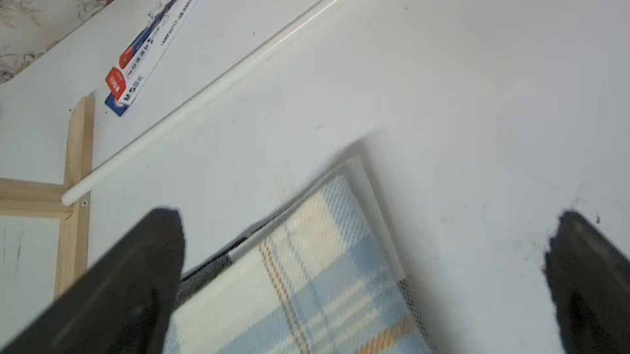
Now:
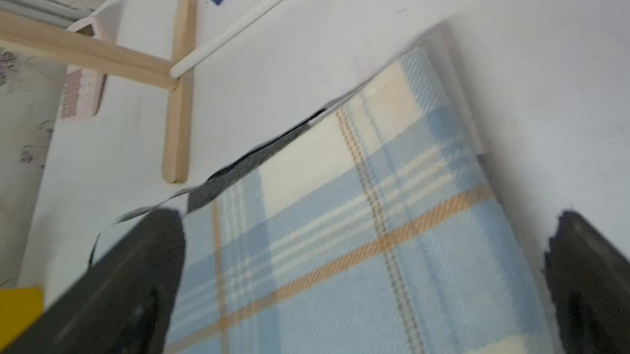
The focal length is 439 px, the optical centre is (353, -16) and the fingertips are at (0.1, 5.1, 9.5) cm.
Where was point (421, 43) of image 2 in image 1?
[341, 168]
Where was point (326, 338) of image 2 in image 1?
out of view
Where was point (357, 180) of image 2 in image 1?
[284, 321]
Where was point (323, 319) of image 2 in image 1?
out of view
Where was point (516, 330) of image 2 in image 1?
out of view
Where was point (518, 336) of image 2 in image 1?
out of view
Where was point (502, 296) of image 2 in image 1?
out of view
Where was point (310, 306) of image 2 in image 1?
out of view
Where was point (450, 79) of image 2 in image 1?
[370, 204]
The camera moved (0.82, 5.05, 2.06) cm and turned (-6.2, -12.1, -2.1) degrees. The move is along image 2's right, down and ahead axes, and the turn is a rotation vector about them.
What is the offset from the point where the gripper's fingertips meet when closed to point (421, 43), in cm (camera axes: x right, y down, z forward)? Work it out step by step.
Same point in image 1: (341, 168)
Lens distortion: small, but non-square pixels can throw off triangulation
Depth by eye ≈ 29.5 cm
Right of the camera ≈ 4.5 cm
Down from the camera ≈ 3.7 cm
Offset = (right, down, depth) - fingertips = (4.5, 3.7, 29.5) - (0.1, 5.1, 9.5) = (4.4, -1.4, 20.0) cm
If I closed now, would that point be between the fingertips? no
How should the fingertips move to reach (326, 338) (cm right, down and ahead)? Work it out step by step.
Same point in image 1: out of view, so can't triangulate
Depth by eye ≈ 25.8 cm
Right of the camera ≈ -1.6 cm
Down from the camera ≈ 19.4 cm
Offset = (right, down, depth) - fingertips = (-1.6, 19.4, 25.8) - (0.1, 5.1, 9.5) = (-1.7, 14.3, 16.3) cm
If I closed now, would that point be between the fingertips? no
